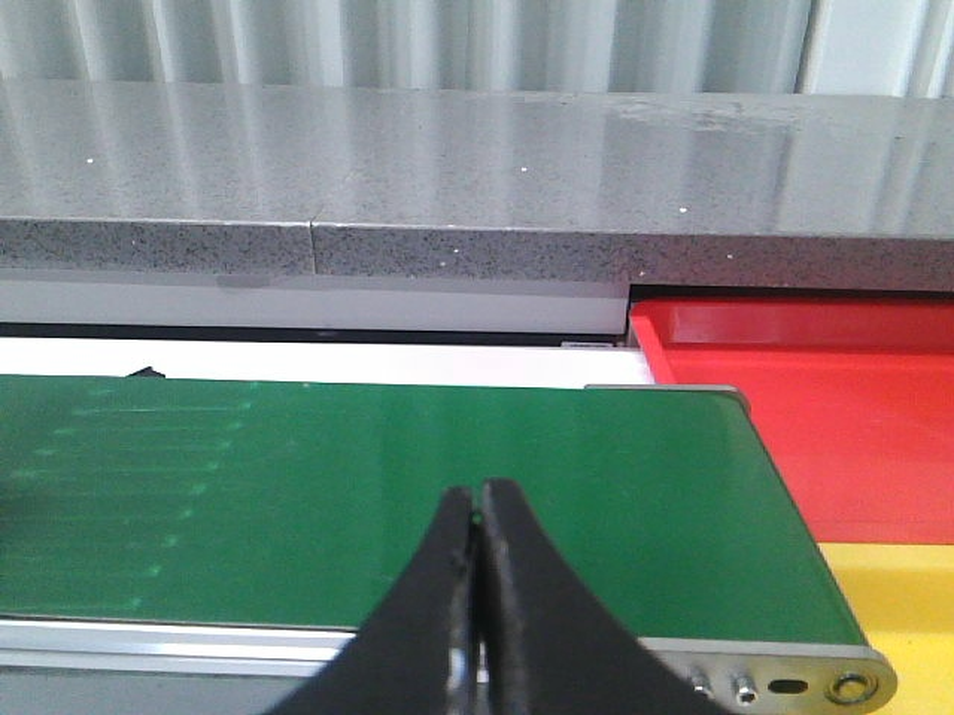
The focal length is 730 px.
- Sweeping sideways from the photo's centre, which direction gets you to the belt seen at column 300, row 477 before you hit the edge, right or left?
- left
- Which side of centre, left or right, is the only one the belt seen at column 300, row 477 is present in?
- left
